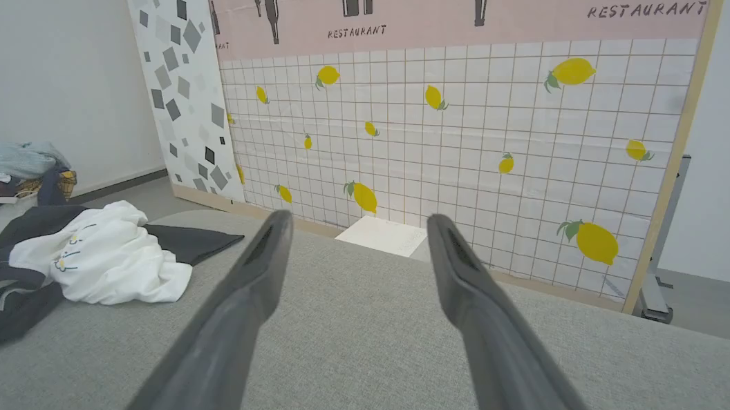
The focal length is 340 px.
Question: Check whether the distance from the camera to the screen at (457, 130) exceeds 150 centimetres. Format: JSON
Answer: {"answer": false}

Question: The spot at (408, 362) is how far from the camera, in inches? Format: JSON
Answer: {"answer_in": 11.7}

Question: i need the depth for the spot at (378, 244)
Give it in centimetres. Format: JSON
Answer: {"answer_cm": 94.5}

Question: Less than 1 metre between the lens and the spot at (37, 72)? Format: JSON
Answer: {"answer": false}

